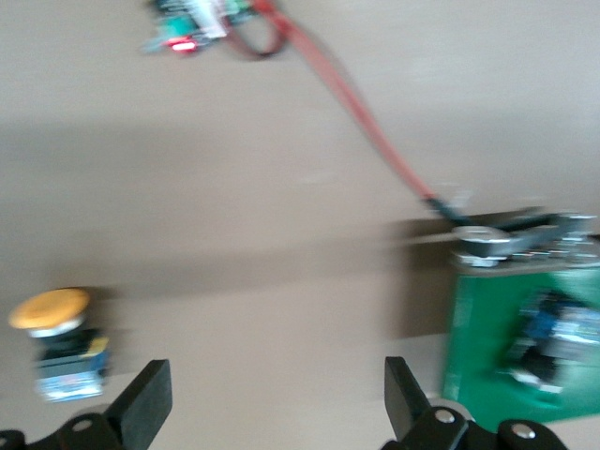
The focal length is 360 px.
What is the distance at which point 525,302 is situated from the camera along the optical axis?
256 mm

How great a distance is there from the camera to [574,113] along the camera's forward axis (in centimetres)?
28.8

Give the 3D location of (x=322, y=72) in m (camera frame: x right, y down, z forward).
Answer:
(0.013, -0.105, 0.243)

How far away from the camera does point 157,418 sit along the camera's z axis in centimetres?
13.5

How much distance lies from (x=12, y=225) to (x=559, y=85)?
409 millimetres

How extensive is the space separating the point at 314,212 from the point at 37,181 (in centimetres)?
18.8

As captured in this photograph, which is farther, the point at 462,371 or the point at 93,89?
the point at 462,371

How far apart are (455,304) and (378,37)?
0.19 metres

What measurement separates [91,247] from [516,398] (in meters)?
0.35

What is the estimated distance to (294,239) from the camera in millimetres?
283

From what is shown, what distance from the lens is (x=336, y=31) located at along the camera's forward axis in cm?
23.6

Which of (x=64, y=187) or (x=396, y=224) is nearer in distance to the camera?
(x=64, y=187)

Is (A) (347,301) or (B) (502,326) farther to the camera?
(A) (347,301)

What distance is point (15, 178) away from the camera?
232mm

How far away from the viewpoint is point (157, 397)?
0.443 feet

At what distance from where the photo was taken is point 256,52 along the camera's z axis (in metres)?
0.23

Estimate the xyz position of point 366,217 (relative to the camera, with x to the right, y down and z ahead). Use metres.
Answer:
(0.050, -0.010, 0.287)
